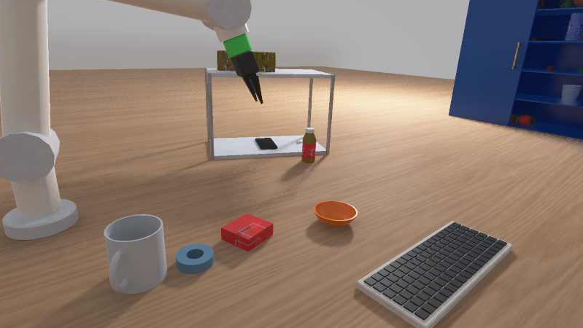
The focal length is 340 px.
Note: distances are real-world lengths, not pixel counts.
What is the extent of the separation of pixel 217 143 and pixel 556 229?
109.3 centimetres

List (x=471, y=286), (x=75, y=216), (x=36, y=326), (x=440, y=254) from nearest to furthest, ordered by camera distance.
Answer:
(x=36, y=326), (x=471, y=286), (x=440, y=254), (x=75, y=216)

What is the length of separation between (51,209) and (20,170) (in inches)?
4.27

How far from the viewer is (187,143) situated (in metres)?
1.38

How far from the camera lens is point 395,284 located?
1.926ft

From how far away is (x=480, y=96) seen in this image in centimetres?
201.6

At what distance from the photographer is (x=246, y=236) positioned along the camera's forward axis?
0.69 meters

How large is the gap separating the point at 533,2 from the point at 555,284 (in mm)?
1687

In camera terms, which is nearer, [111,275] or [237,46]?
[111,275]

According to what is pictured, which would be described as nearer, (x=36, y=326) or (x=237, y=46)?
(x=36, y=326)

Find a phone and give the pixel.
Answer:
[265, 143]

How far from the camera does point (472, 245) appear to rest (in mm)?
715

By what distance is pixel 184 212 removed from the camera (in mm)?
832

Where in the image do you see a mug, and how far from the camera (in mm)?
(136,254), 541 mm

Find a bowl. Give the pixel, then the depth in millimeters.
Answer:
[335,213], 848 millimeters

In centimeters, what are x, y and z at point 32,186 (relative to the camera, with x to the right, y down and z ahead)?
(-52.5, 4.6, 68.4)

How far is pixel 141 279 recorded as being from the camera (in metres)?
0.56

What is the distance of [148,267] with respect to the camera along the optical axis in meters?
0.56

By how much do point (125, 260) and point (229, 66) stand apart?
85.0cm

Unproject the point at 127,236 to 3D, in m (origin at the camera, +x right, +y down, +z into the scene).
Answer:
(-0.296, 0.130, 0.612)
